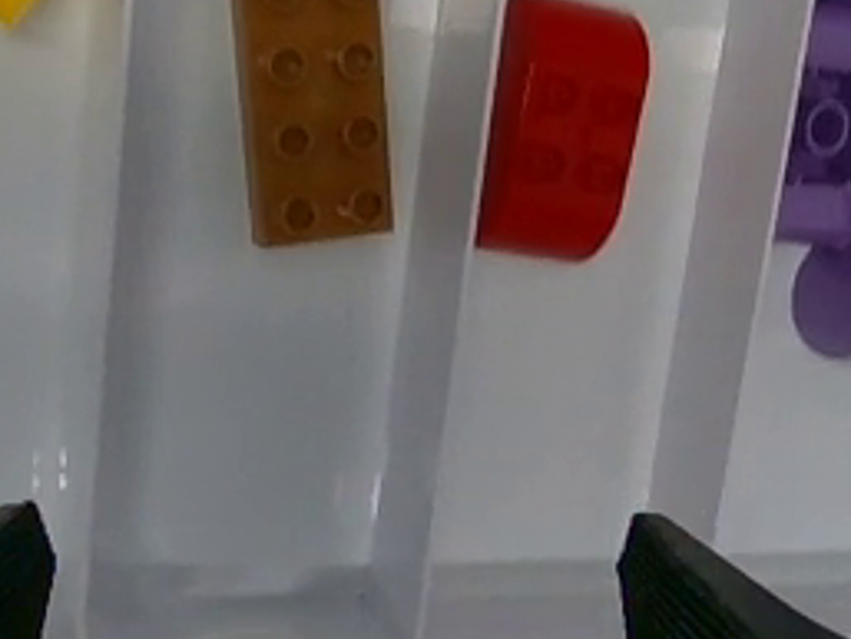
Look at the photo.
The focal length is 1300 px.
Within the frame, could more equal-width items be lined up side by side to the left of the red lego at pixel [571, 77] than to its right?
[a] no
[b] yes

[b]

To push the red lego at pixel [571, 77] aside, should the gripper travel along the right or left part of the frame?
[a] left
[b] right

[b]

